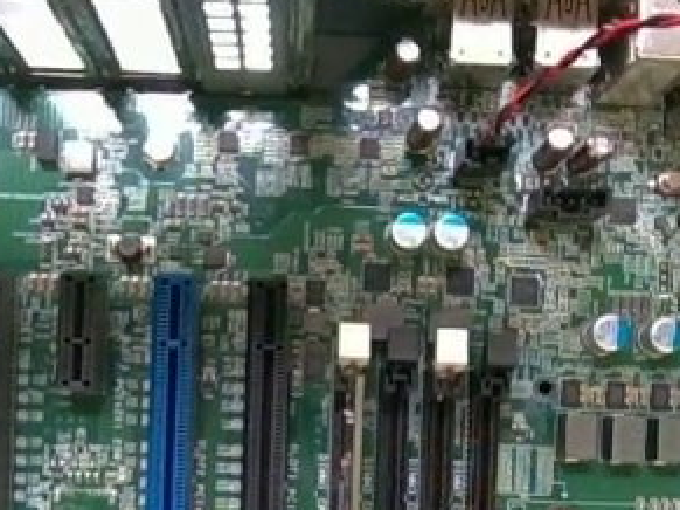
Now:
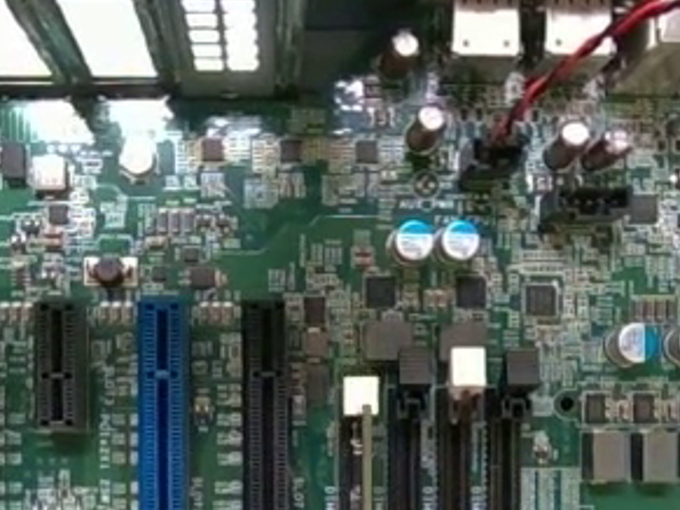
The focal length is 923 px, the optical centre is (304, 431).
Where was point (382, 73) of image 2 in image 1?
[386, 77]
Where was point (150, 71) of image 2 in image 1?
[174, 68]
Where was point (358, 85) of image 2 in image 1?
[364, 87]
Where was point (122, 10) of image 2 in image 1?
[150, 11]
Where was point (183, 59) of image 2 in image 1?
[204, 58]
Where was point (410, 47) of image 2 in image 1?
[412, 54]
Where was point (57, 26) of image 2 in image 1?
[91, 24]
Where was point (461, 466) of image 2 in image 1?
[444, 440]
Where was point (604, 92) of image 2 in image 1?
[590, 101]
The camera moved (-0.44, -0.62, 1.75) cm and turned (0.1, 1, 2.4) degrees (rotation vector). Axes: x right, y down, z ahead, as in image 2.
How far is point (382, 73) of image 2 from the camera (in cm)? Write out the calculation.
In image 1: (386, 77)
Lens distortion: small
Without the rotation = (386, 77) rotated by (-0.1, -1, -2.4) degrees = (355, 77)
Parallax in x = 355 - 382 = -27 px
Pixels from centre = 355 - 304 = 51 px
Depth = (focal length × move right - pixels from centre × move ahead) / parallax = (923 × (-0.44) - 51 × 1.75) / (-27) = (-406.12 - 89.25) / (-27) = -495.37 / (-27) = 18.3 cm
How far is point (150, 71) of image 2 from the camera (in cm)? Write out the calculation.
In image 1: (174, 68)
Lens distortion: small
Without the rotation = (174, 68) rotated by (-0.1, -1, -2.4) degrees = (143, 75)
Parallax in x = 143 - 150 = -7 px, too small to triangulate
Depth by eye ≈ 17.9 cm
